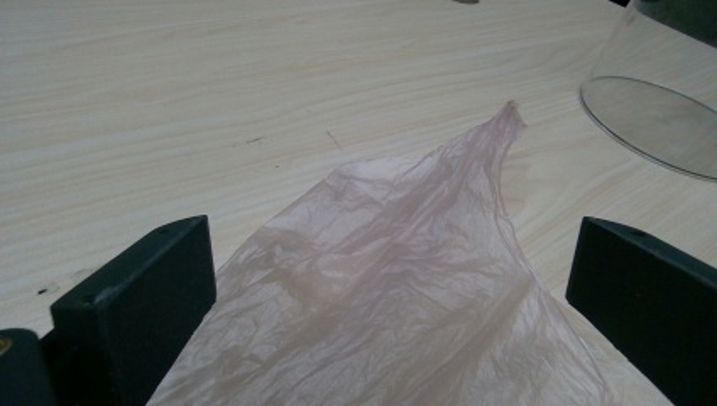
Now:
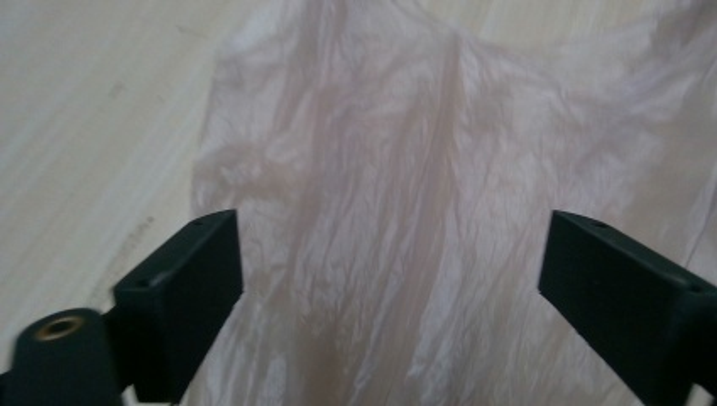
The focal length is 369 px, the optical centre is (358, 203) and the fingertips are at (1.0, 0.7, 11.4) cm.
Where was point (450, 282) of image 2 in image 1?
out of view
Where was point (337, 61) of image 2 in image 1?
[422, 231]
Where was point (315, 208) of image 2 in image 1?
[323, 333]
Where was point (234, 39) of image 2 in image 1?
[359, 163]
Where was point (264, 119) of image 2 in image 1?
[338, 233]
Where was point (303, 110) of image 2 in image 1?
[371, 248]
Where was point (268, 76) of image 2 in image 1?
[363, 205]
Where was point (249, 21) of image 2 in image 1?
[379, 159]
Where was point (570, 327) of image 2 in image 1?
out of view
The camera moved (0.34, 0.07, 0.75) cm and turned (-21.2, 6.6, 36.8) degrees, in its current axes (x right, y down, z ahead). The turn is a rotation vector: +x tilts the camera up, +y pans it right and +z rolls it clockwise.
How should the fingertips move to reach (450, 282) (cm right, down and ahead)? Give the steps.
In image 1: out of view, so can't triangulate
Depth ~ 13.7 cm
Right of the camera = (x - centre x) * depth / focal length = (450 - 358) * 13.7 / 369 = 3.4 cm
Down from the camera = (y - centre y) * depth / focal length = (282 - 203) * 13.7 / 369 = 2.9 cm
Offset = (right, down, depth) - fingertips = (3.4, 2.9, 13.7) - (1.0, 0.7, 11.4) = (2.4, 2.2, 2.3) cm
Between the fingers? no
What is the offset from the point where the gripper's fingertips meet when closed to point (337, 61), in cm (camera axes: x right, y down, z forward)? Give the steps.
In image 1: (422, 231)
Lens distortion: small
With the camera's turn undone = (422, 231) rotated by (21.2, -6.6, -36.8) degrees = (344, 68)
Disparity in x = 344 - 337 = 7 px, too small to triangulate
Depth ~ 17.8 cm
Right of the camera = (x - centre x) * depth / focal length = (337 - 358) * 17.8 / 369 = -1.0 cm
Down from the camera = (y - centre y) * depth / focal length = (61 - 203) * 17.8 / 369 = -6.8 cm
Offset = (right, down, depth) - fingertips = (-1.0, -6.8, 17.8) - (1.0, 0.7, 11.4) = (-2.0, -7.5, 6.4) cm
Between the fingers? no
